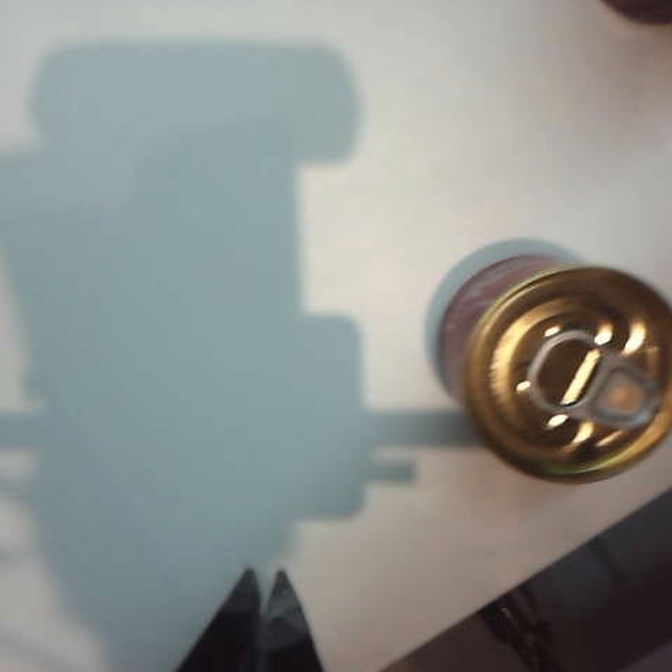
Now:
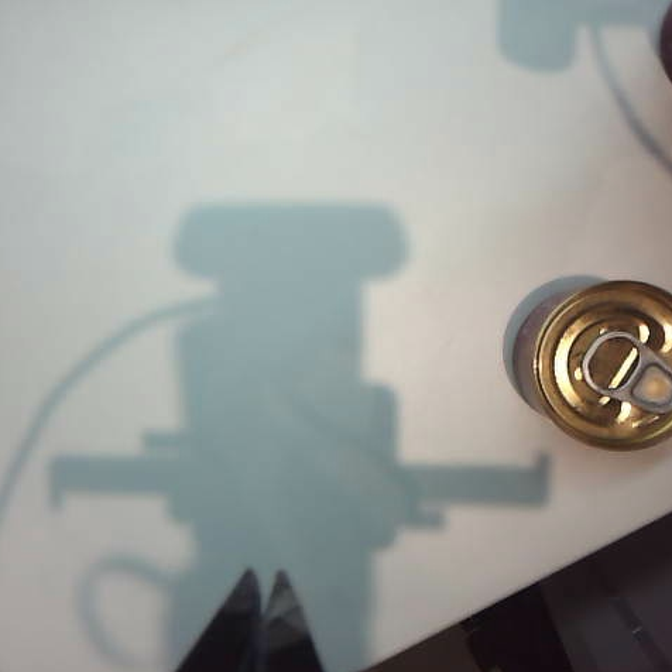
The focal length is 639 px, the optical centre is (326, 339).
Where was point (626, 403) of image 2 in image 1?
[584, 422]
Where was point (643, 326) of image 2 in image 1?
[604, 321]
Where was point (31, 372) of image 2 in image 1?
out of view
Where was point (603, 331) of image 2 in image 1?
[553, 331]
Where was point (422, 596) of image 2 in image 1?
[350, 634]
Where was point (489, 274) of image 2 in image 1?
[401, 245]
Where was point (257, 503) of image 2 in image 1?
[135, 556]
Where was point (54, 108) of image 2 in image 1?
out of view
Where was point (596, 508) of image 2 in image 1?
[547, 516]
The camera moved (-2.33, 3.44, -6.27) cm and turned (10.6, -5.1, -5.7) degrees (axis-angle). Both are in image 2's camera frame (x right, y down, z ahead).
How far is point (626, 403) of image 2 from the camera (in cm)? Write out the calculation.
In image 1: (584, 422)
Lens distortion: small
Corrected for the turn = (584, 422) rotated by (-10.6, 5.1, 5.7) degrees = (650, 584)
Shift in y = 584 − 403 = 181 px
Pixels from centre = 584 − 339 = 245 px
Depth = (focal length × move down − pixels from centre × move ahead) / shift = (639 × 3.44 − 245 × (-6.27)) / 181 = (2198.16 − (-1536.15)) / 181 = 3734.31 / 181 = 20.6 cm
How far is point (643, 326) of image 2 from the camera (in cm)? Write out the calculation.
In image 1: (604, 321)
Lens distortion: small
Corrected for the turn = (604, 321) rotated by (-10.6, 5.1, 5.7) degrees = (674, 474)
Shift in y = 474 − 326 = 148 px
Pixels from centre = 474 − 339 = 135 px
Depth = (focal length × move down − pixels from centre × move ahead) / shift = (639 × 3.44 − 135 × (-6.27)) / 148 = (2198.16 − (-846.45)) / 148 = 3044.61 / 148 = 20.6 cm
